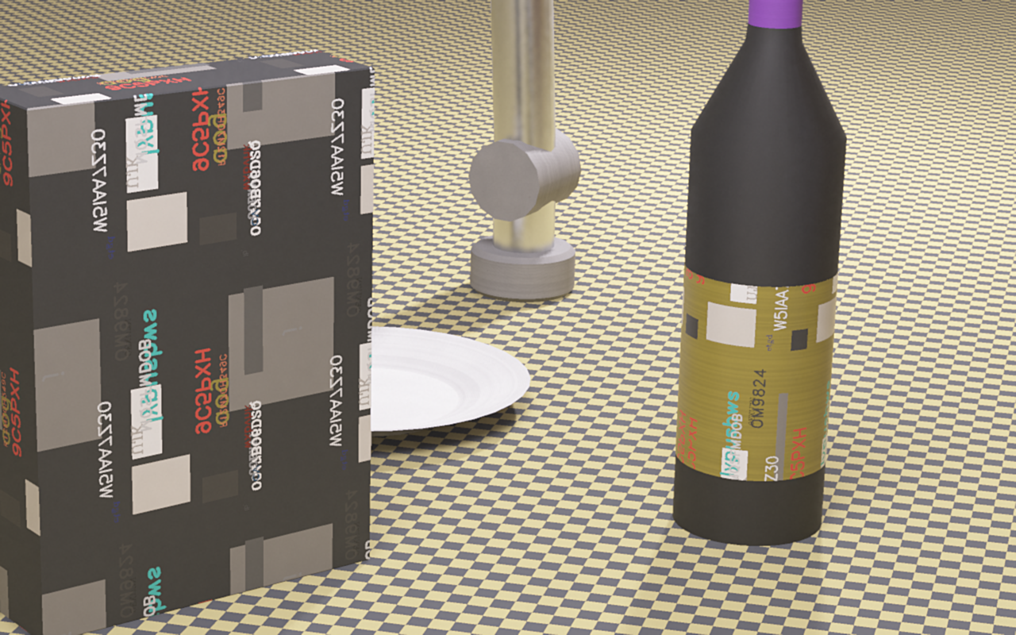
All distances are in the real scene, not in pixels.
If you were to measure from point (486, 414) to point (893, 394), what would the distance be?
303mm

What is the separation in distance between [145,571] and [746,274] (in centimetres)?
36.8

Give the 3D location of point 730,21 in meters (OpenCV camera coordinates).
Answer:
(0.273, -0.362, 3.087)

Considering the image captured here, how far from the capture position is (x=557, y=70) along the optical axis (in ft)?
9.087

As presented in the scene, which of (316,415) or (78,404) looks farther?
(316,415)

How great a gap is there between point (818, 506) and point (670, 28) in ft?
5.359

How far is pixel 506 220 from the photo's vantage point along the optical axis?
74.62 inches

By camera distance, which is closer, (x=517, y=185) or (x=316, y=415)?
(x=316, y=415)

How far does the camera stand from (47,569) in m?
1.284

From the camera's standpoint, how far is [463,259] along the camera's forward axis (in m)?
2.018

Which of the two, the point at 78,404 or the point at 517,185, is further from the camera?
the point at 517,185

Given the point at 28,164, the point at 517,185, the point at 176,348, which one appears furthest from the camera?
the point at 517,185

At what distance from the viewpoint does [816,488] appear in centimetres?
145.9

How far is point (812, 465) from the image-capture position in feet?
4.754

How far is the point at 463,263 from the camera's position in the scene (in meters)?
2.007

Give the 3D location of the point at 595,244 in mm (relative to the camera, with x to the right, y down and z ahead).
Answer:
(72, -60, 2075)

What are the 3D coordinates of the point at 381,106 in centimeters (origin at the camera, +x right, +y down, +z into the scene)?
(-12.9, -21.4, 256.5)

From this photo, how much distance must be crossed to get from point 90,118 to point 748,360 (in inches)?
15.88

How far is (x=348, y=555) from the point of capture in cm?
140.3

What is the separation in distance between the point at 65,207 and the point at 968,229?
1097mm

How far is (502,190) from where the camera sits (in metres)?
1.890

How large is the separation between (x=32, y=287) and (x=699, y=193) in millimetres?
386

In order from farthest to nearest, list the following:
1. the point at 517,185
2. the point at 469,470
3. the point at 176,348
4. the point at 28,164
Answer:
the point at 517,185
the point at 469,470
the point at 176,348
the point at 28,164
